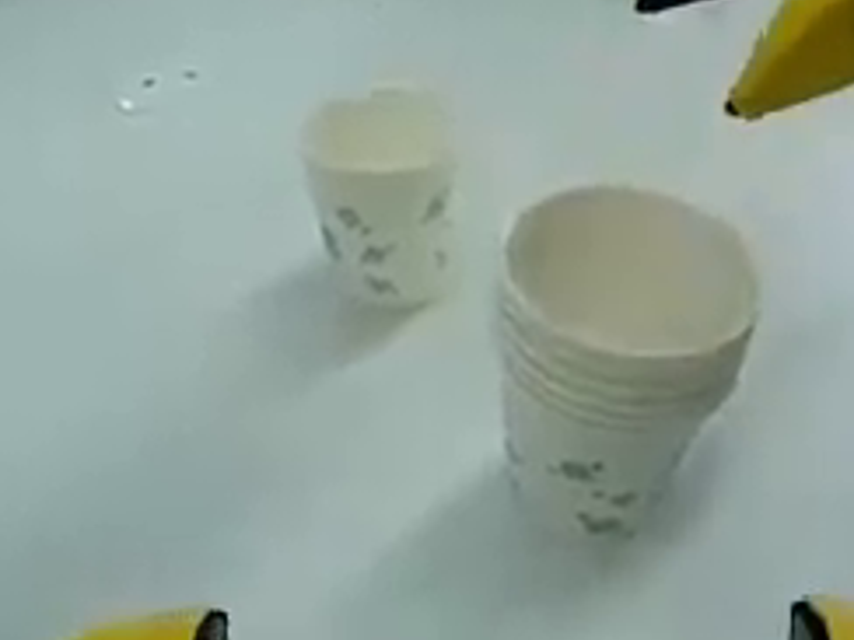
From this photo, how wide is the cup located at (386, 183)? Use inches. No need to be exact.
2

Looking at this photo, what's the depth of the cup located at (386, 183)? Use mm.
295

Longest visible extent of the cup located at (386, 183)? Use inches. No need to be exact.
4

